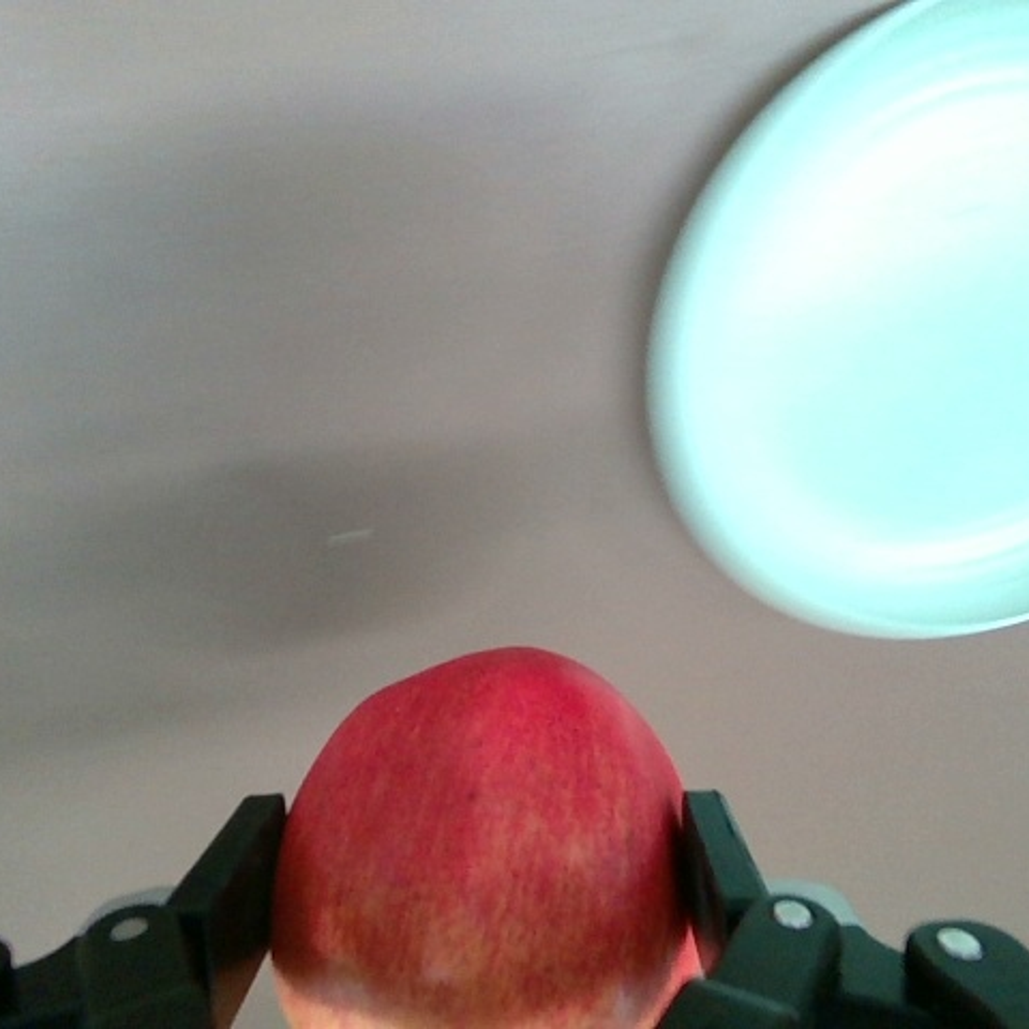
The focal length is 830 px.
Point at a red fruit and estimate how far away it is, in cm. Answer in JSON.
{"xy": [479, 867], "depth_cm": 11.8}
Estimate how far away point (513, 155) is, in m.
0.268
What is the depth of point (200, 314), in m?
0.290
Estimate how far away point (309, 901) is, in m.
0.126
